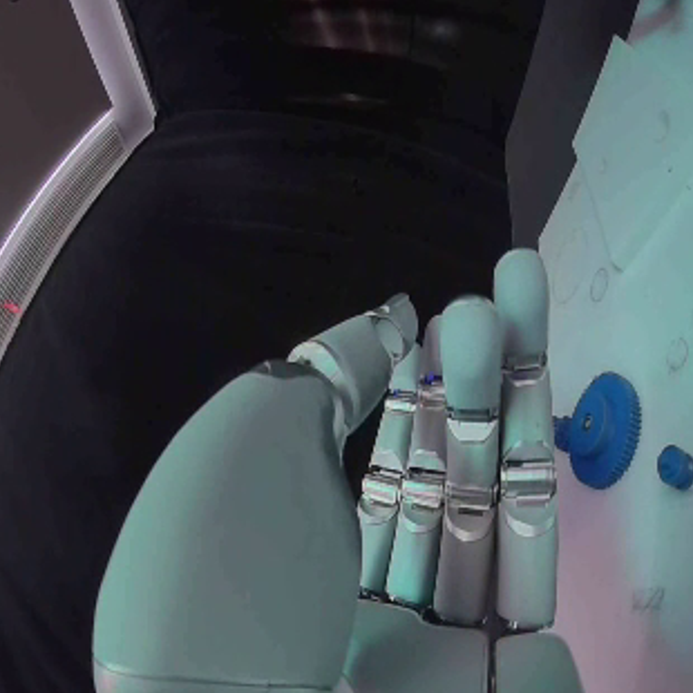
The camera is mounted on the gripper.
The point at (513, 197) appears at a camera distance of 470 mm.
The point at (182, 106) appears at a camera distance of 1223 mm.
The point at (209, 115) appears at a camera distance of 1240 mm.
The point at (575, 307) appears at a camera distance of 235 mm.
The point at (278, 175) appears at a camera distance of 1005 mm.
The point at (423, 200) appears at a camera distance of 952 mm.
